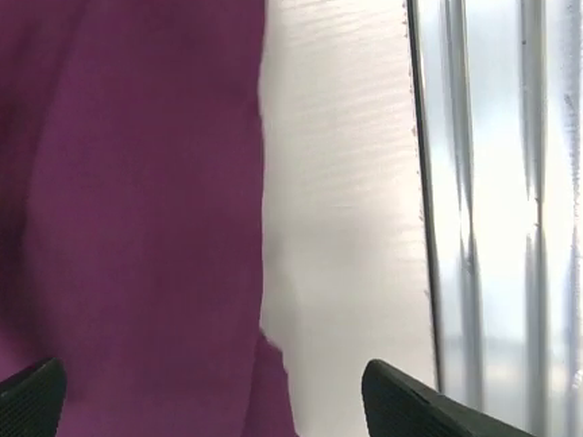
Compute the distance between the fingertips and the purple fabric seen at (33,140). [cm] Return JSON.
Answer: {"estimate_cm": 15}
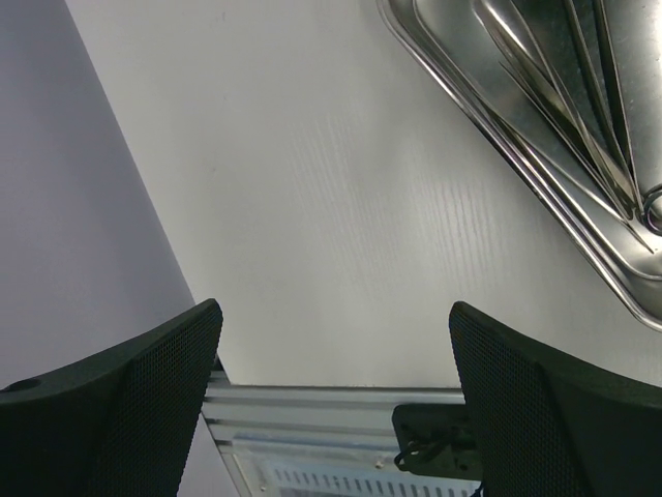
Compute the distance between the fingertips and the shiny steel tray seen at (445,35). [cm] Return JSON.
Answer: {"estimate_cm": 16}
